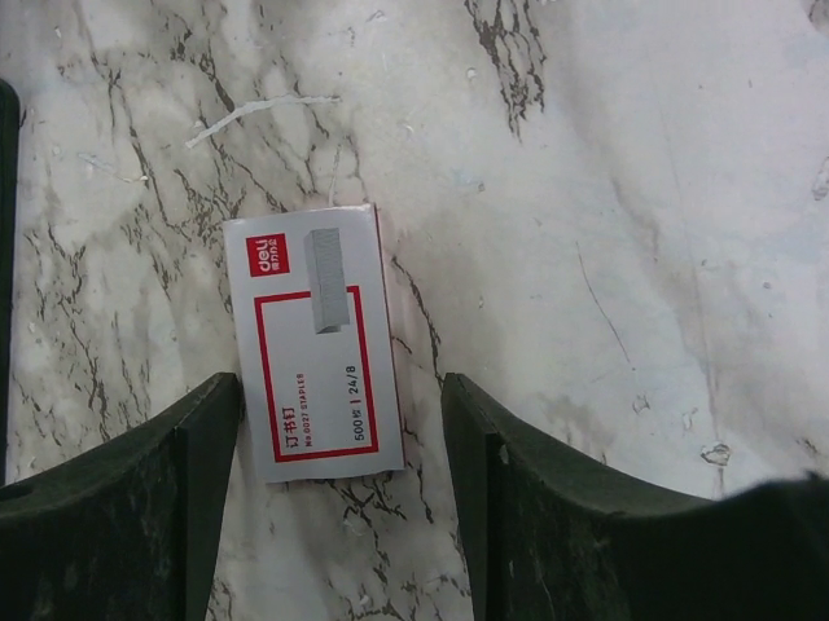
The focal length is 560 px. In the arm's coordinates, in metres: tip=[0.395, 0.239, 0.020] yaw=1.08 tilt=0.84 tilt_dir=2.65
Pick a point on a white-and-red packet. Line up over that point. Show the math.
White-and-red packet: at (307, 285)
Where the gripper would land: (342, 385)
Offset right in the picture ≈ -0.008 m
Offset up in the picture ≈ 0.026 m
Picture right, in the arm's axes = (cos(yaw), sin(yaw)) = (cos(1.08), sin(1.08)) = (0.471, 0.882)
Picture up, in the arm's axes = (-sin(yaw), cos(yaw)) = (-0.882, 0.471)
Move = offset right * picture right + offset up * picture up = -0.008 * (0.471, 0.882) + 0.026 * (-0.882, 0.471) = (-0.027, 0.005) m
Target = tip + move = (0.395, 0.239) + (-0.027, 0.005) = (0.368, 0.244) m
Length of the move = sqrt((-0.027)^2 + 0.005^2) = 0.027 m
Lined up already (within 0.02 m)? 0.027 >= 0.02, so no
